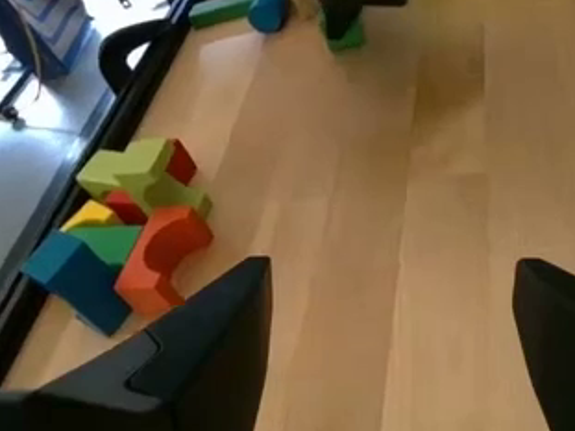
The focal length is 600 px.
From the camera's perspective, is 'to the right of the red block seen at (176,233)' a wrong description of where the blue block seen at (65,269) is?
Yes.
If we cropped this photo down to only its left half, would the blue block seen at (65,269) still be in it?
Yes.
